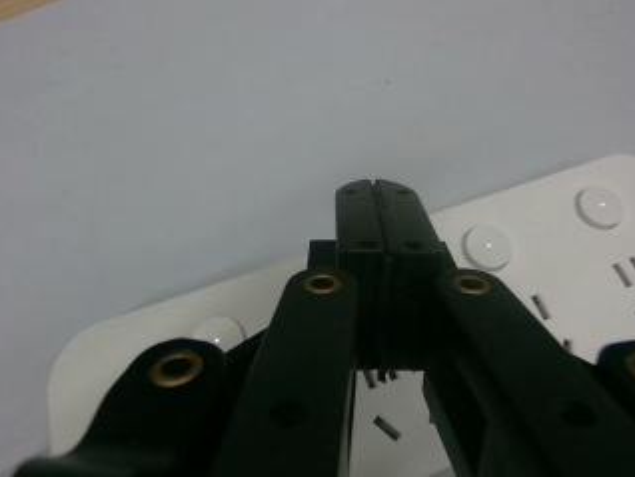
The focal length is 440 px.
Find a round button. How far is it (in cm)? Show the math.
Location: (486, 242)
Opposite edges: (462, 247), (510, 247)
Span in the image = 510 - 462 = 48 px
Actual span: about 1.5 cm
Distance = focal length * actual span / span in the image = 440 * 1.5 / 48 = 13.8 cm
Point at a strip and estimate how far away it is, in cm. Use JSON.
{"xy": [518, 268], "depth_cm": 13.2}
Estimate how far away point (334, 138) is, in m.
0.19
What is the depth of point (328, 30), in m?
0.21
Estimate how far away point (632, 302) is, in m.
0.13
